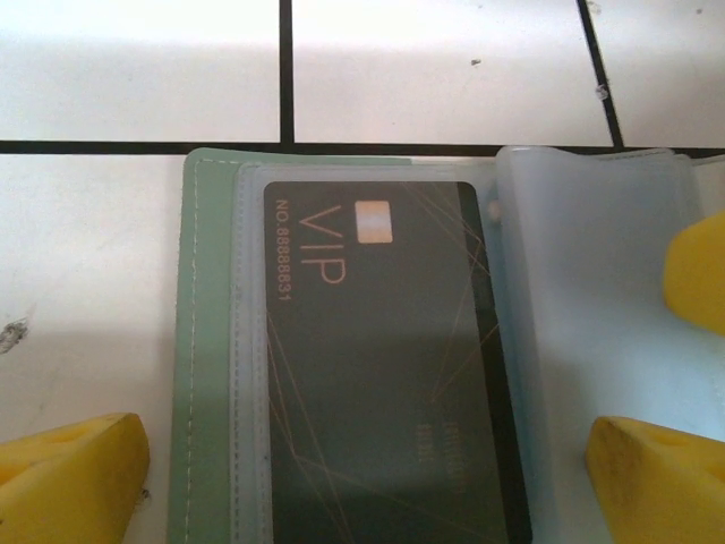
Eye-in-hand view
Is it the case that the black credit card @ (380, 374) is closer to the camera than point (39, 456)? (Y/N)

N

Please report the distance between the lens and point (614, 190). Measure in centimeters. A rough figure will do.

12 centimeters

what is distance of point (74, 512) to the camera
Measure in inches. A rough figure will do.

3 inches

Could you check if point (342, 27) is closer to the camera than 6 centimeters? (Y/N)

N

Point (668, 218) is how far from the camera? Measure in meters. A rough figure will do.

0.12 meters

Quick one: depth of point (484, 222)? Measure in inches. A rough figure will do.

4 inches

